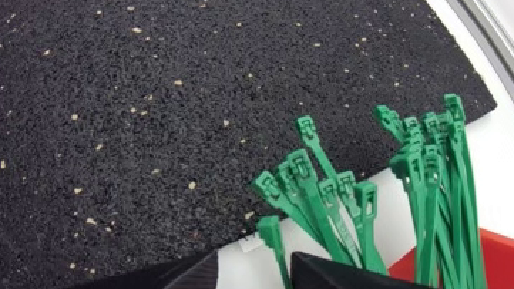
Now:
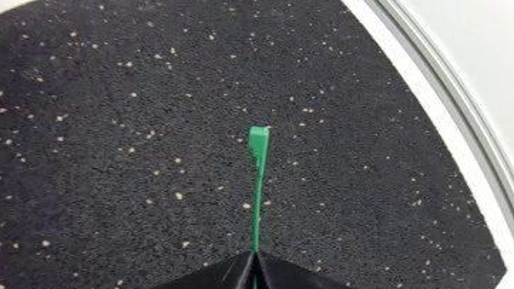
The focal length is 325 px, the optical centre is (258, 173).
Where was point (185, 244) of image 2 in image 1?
out of view
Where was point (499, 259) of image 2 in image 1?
[482, 87]
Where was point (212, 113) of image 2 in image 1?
out of view
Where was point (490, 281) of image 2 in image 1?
[472, 103]
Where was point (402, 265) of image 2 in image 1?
[322, 28]
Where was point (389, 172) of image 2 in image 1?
out of view
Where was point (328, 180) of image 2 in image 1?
out of view
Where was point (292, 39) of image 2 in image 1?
out of view
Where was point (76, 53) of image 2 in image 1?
out of view
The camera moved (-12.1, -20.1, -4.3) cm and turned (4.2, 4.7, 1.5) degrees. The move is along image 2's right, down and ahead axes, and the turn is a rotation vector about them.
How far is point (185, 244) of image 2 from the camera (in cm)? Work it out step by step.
Same point in image 1: out of view, so can't triangulate
Estimated depth ≈ 25.6 cm
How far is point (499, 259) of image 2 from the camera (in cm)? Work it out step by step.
Same point in image 1: (482, 87)
Lens distortion: too large to triangulate
Estimated depth ≈ 35.6 cm
